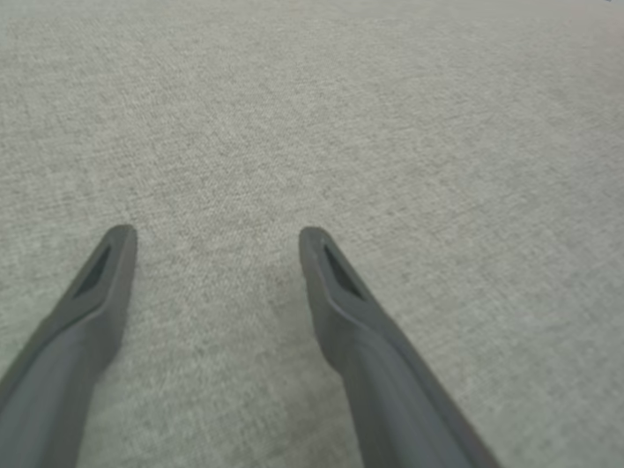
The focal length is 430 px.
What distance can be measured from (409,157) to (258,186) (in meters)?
0.060

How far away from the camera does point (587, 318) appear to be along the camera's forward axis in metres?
0.135

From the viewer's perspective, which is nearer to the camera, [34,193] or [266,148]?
[34,193]

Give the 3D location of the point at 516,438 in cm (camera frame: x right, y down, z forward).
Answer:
(4.4, 4.5, 10.6)

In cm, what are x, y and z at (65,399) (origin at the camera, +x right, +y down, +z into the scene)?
(-3.7, 2.6, 6.2)

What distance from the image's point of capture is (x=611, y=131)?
213mm

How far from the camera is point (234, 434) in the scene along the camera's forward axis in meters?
0.087

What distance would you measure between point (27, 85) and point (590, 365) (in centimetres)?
19.6

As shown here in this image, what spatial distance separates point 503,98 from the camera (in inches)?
8.30

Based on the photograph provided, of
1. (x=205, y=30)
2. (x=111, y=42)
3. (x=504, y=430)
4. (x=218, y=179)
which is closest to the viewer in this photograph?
(x=504, y=430)

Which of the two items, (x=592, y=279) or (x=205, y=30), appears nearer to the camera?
(x=592, y=279)

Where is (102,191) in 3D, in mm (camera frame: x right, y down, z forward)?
(-60, -12, 115)

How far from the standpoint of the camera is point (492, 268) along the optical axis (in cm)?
13.7

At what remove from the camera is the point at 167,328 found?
0.314 feet

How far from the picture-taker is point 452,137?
0.177 meters

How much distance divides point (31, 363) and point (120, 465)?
28 millimetres

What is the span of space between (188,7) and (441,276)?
18.1 cm

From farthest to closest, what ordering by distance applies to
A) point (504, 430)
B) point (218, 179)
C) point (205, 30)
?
point (205, 30) > point (218, 179) > point (504, 430)

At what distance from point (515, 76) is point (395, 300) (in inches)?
6.68

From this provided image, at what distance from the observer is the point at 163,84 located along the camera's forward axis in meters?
0.158

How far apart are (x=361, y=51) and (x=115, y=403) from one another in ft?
0.624

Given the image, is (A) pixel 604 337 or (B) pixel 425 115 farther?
(B) pixel 425 115

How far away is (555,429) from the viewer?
11.1 cm
